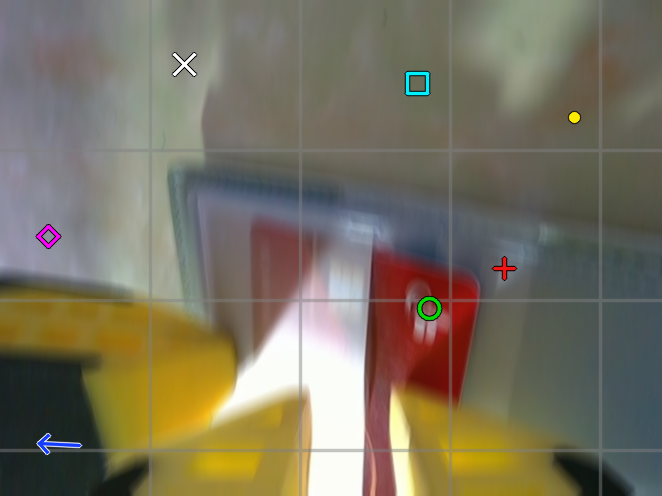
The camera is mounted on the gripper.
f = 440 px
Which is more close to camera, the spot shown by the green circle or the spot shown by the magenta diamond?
the spot shown by the green circle
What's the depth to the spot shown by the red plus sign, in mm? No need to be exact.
roughly 75 mm
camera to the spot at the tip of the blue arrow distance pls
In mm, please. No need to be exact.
roughly 87 mm
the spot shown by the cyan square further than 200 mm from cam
no
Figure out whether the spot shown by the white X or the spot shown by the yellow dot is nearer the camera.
the spot shown by the yellow dot
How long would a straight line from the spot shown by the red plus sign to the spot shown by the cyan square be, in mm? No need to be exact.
roughly 38 mm
